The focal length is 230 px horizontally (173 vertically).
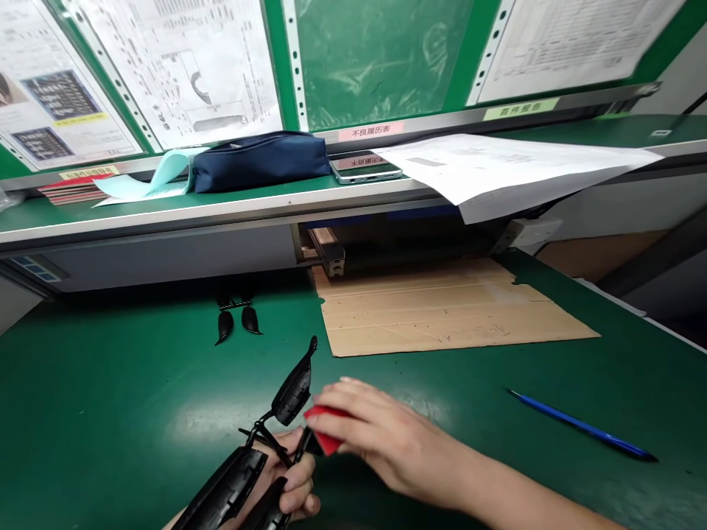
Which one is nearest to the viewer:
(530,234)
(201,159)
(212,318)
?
(201,159)

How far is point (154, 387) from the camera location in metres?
0.383

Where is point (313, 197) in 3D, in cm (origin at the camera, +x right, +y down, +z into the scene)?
(-5.0, -11.4, 29.4)

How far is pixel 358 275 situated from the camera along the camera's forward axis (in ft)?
2.260

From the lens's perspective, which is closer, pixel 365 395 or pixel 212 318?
pixel 365 395

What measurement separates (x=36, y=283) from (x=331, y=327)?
943mm

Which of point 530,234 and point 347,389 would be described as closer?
point 347,389

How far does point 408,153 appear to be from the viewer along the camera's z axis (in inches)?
16.05

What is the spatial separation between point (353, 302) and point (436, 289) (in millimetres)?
209

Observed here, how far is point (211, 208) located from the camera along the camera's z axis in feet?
0.884

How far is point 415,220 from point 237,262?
53.7 cm

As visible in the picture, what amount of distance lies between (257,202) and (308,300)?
398mm

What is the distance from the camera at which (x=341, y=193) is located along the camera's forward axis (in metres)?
0.301

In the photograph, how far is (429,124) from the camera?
0.441m

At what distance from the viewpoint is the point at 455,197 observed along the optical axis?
27.7 cm

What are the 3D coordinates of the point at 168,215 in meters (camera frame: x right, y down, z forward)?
(-0.244, -0.089, 0.258)

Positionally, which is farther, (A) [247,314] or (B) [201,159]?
(A) [247,314]

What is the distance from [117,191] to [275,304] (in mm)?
457

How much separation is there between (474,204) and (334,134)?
0.270 metres

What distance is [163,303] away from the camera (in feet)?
1.848

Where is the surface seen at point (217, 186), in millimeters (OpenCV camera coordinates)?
(-185, -145, 282)

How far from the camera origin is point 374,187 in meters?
0.308

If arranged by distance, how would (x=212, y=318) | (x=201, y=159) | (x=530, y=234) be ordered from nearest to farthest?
(x=201, y=159)
(x=212, y=318)
(x=530, y=234)
